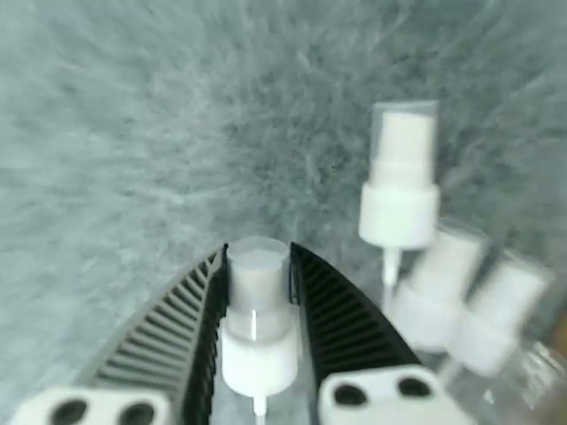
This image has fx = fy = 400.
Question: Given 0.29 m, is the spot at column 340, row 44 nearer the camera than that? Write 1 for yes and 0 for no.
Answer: 1

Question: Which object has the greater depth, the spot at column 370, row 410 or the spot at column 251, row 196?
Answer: spot at column 251, row 196

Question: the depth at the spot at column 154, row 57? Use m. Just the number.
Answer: 0.127

